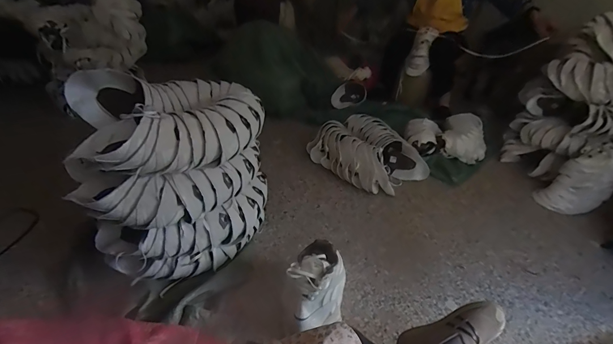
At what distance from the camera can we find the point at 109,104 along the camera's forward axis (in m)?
0.847

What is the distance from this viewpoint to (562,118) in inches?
59.38

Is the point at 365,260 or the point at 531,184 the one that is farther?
the point at 531,184

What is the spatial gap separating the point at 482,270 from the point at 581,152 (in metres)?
0.790

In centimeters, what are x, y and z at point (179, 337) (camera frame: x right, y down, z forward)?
(-11.7, 15.3, 29.5)

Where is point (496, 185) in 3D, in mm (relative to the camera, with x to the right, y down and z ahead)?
(849, 59, 1428)

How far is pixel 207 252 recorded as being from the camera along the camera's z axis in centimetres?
89.4

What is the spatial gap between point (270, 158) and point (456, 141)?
2.814ft

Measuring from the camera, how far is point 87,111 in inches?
33.87

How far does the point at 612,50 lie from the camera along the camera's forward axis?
1.288 meters

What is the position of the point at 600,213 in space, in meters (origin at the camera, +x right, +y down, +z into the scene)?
(1.280, 0.179, 1.395)

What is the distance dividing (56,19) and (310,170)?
1413 millimetres

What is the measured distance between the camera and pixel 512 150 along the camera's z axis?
1.567m

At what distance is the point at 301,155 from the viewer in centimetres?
148.3

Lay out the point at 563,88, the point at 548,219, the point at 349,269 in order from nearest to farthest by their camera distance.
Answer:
the point at 349,269 < the point at 548,219 < the point at 563,88

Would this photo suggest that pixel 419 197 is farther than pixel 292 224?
Yes

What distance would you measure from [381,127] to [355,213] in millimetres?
463

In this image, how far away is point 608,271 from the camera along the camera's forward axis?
1.080 meters

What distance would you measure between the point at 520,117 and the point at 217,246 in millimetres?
1526

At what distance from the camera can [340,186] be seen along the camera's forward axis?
1.323 meters

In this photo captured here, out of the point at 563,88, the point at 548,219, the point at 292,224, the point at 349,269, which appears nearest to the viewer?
the point at 349,269

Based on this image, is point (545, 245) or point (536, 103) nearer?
point (545, 245)

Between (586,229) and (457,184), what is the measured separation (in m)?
0.492
